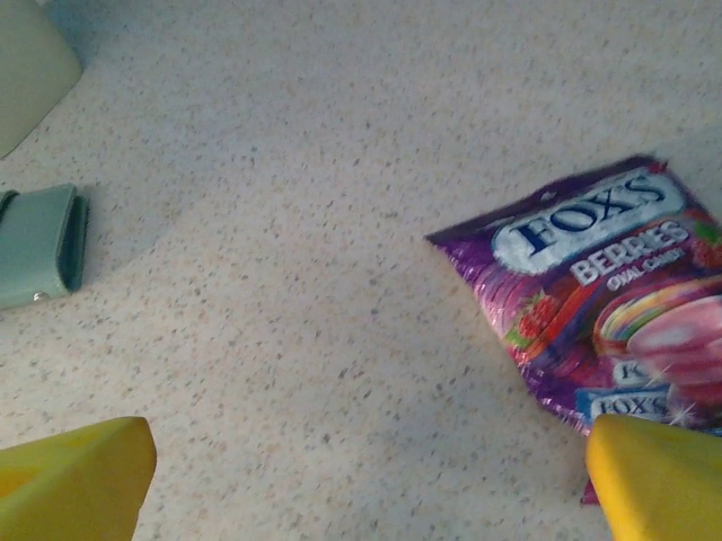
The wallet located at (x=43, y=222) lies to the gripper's left.
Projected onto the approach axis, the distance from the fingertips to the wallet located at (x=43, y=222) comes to 0.179 metres.
